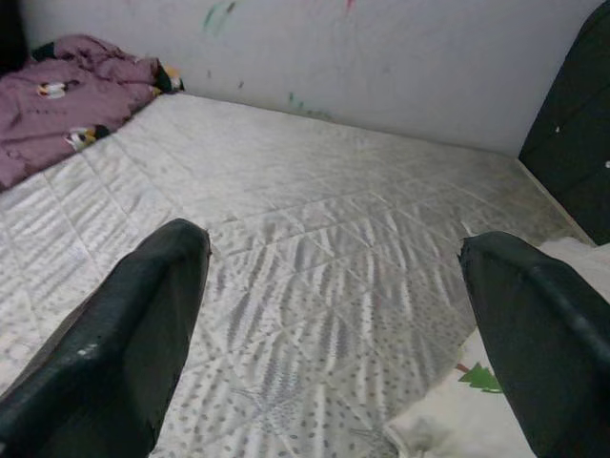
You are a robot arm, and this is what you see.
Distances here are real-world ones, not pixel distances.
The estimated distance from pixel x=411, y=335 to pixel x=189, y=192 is 0.54 m.
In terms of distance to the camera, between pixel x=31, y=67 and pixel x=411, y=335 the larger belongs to pixel x=31, y=67.
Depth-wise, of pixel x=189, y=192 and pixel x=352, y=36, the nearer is pixel x=189, y=192.
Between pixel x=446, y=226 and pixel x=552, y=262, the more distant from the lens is pixel x=446, y=226.
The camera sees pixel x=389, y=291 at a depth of 0.68 m.
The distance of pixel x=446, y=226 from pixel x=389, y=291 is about 0.30 m.
